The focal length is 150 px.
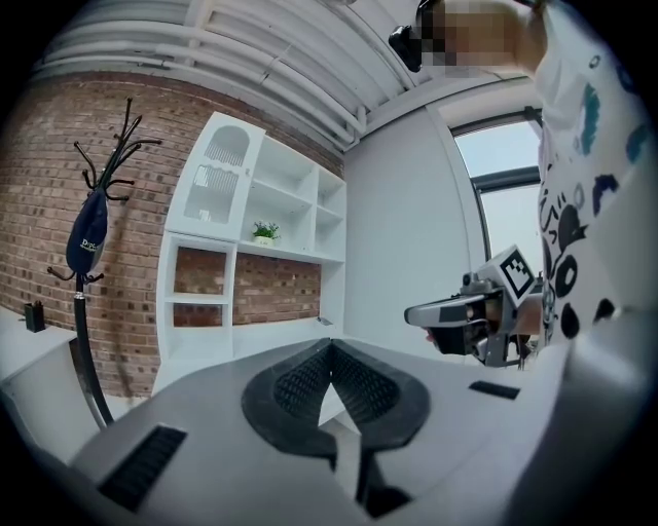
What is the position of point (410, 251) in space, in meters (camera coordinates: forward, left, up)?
(1.061, -0.604, 0.083)

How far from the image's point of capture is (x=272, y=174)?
98.5 cm

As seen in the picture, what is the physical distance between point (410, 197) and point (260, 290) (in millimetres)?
1303

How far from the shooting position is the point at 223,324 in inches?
28.34

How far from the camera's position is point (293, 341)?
81.9 cm

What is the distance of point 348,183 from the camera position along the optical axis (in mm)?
1601

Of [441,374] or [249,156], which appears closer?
[441,374]

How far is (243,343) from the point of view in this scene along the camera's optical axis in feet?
2.280

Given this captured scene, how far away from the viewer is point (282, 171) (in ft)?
3.298

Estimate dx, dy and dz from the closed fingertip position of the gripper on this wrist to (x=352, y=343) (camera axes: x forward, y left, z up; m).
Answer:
(-0.006, -0.009, -0.006)

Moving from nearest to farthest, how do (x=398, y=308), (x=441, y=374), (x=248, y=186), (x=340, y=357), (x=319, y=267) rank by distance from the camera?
(x=441, y=374)
(x=340, y=357)
(x=248, y=186)
(x=398, y=308)
(x=319, y=267)

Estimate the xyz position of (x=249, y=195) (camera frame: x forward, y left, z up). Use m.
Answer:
(0.801, 0.457, 0.387)

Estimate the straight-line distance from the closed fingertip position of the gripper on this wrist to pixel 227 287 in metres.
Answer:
0.697

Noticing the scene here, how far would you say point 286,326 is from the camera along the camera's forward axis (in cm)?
97.7

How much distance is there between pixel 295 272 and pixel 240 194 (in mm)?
686

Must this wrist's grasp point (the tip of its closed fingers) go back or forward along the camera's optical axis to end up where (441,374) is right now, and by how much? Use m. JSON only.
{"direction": "back", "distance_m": 0.062}

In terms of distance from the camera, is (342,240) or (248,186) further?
(342,240)

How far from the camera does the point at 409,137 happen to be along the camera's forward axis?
3.652 ft

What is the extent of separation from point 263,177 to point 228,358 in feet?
3.518

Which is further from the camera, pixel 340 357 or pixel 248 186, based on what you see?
pixel 248 186

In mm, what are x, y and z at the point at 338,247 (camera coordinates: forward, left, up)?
(1121, -75, 113)

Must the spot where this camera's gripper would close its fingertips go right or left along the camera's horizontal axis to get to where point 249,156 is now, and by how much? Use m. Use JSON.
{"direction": "left", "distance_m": 0.398}

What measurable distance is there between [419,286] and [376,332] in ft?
1.657

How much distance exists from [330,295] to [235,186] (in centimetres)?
90.9

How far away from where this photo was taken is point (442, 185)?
91.4 centimetres

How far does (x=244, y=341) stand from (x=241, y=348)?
0.285ft

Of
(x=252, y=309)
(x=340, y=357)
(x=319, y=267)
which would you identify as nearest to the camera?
(x=340, y=357)
